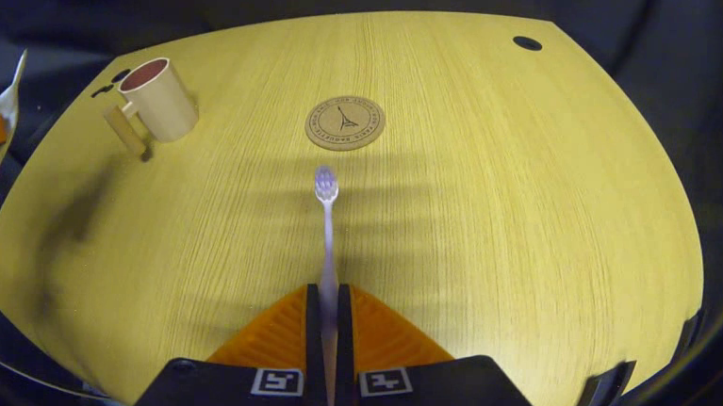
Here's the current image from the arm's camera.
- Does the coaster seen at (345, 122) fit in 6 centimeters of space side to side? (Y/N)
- N
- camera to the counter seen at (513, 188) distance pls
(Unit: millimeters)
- 240 millimeters
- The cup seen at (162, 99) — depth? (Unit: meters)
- 0.323 meters
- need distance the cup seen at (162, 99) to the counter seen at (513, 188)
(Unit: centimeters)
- 39.3 centimeters
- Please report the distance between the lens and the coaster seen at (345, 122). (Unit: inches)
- 13.2 inches
